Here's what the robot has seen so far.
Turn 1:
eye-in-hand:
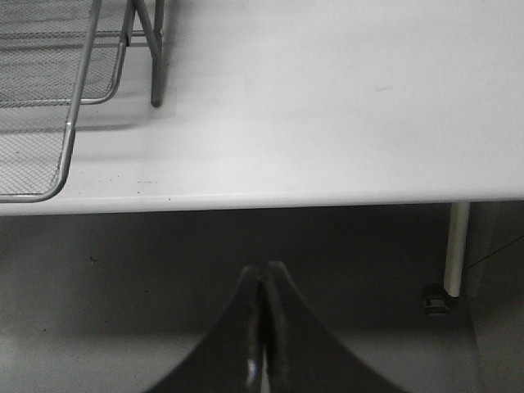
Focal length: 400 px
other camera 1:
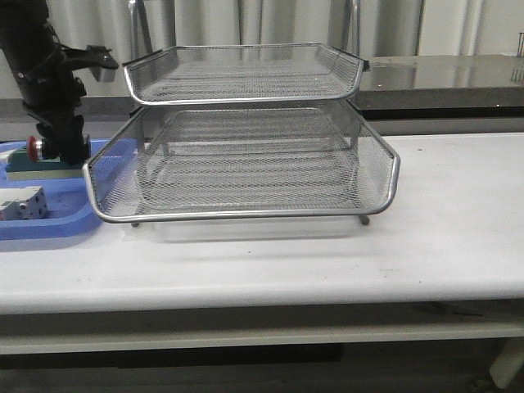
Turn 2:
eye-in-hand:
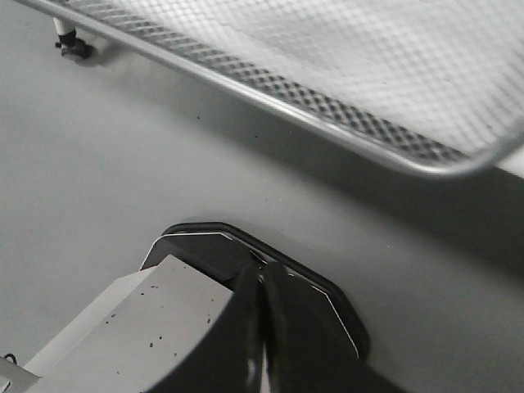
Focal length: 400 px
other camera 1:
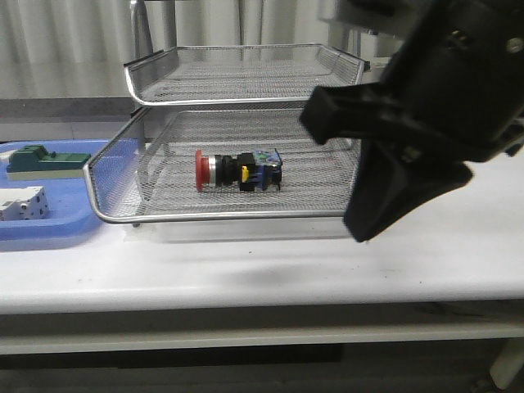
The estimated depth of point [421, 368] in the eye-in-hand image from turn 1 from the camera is 101 centimetres.
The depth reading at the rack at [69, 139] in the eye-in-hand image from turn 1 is 29 centimetres.
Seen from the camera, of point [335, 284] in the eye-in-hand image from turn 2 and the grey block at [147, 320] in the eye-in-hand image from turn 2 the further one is point [335, 284] in the eye-in-hand image from turn 2.
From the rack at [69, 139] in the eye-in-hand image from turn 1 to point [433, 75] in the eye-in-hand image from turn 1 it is 37 centimetres.
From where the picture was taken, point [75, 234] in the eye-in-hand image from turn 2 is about 112 centimetres away.
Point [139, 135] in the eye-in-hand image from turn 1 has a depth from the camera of 43 centimetres.
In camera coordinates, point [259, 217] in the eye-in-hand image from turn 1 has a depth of 118 centimetres.
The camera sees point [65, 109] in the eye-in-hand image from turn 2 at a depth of 117 centimetres.
